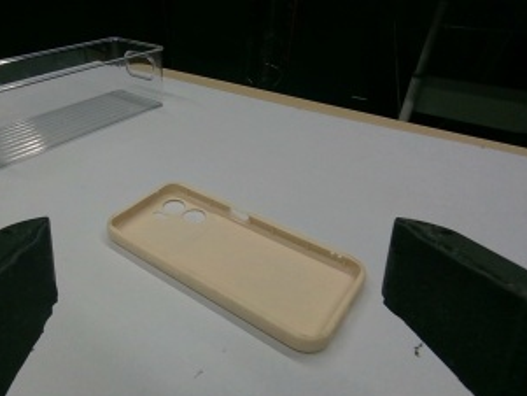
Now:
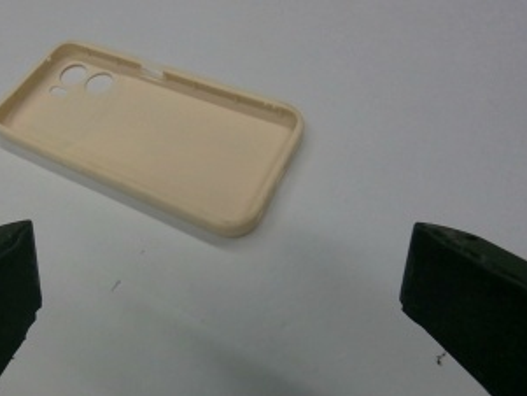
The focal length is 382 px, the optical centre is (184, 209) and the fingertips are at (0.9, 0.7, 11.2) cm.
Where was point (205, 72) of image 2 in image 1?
[281, 223]
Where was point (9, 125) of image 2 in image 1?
[121, 231]
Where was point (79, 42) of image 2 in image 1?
[183, 185]
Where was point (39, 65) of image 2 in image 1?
[150, 194]
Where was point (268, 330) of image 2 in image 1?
out of view
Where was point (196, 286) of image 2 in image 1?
[272, 389]
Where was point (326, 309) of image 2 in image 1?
out of view
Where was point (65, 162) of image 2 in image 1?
[166, 266]
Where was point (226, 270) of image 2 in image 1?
[300, 380]
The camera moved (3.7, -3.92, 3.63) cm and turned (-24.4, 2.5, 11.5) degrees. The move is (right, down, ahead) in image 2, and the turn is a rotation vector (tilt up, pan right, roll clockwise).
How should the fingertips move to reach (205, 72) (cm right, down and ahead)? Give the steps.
In image 1: (281, 223)
Lens distortion: small
Without the rotation = (281, 223) rotated by (24.4, -2.5, -11.5) degrees = (255, 34)
Parallax in x = 255 - 205 = 50 px
Pixels from centre = 255 - 184 = 71 px
Depth = (focal length * move right - pixels from centre * move ahead) / parallax = (382 * 3.7 - 71 * 3.63) / 50 = (1413.4 - 257.73) / 50 = 1155.67 / 50 = 23.1 cm
Right of the camera = (x - centre x) * depth / focal length = (205 - 184) * 23.1 / 382 = 1.3 cm
Down from the camera = (y - centre y) * depth / focal length = (72 - 209) * 23.1 / 382 = -8.3 cm
From the fingertips = (right, down, depth) - fingertips = (1.3, -8.3, 23.1) - (0.9, 0.7, 11.2) = (0.4, -9.0, 11.9) cm
Between the fingers? no
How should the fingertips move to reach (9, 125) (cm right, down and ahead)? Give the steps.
In image 1: (121, 231)
Lens distortion: small
Without the rotation = (121, 231) rotated by (24.4, -2.5, -11.5) degrees = (88, 78)
Parallax in x = 88 - 9 = 79 px
Pixels from centre = 88 - 184 = -96 px
Depth = (focal length * move right - pixels from centre * move ahead) / parallax = (382 * 3.7 - (-96) * 3.63) / 79 = (1413.4 - (-348.48)) / 79 = 1761.88 / 79 = 22.3 cm
Right of the camera = (x - centre x) * depth / focal length = (9 - 184) * 22.3 / 382 = -10.2 cm
Down from the camera = (y - centre y) * depth / focal length = (125 - 209) * 22.3 / 382 = -4.9 cm
From the fingertips = (right, down, depth) - fingertips = (-10.2, -4.9, 22.3) - (0.9, 0.7, 11.2) = (-11.1, -5.6, 11.1) cm
Between the fingers? no
